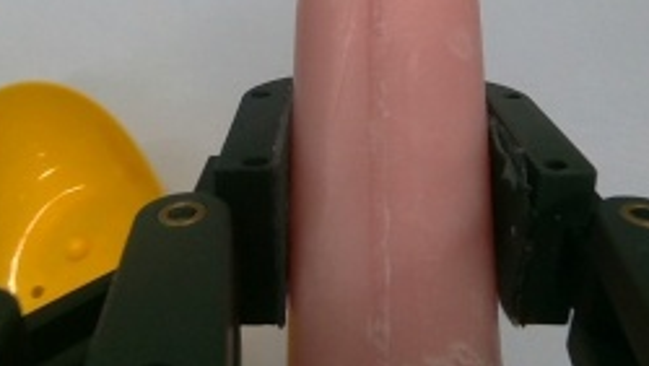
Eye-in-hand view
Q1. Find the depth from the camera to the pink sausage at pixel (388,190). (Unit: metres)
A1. 0.07 m

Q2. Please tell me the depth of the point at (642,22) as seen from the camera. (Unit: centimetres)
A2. 25 cm

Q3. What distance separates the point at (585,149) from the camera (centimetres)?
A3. 22 cm

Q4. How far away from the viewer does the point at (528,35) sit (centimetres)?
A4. 24 cm

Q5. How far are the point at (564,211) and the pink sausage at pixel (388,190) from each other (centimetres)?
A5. 2 cm

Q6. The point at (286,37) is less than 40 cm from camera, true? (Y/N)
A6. Y

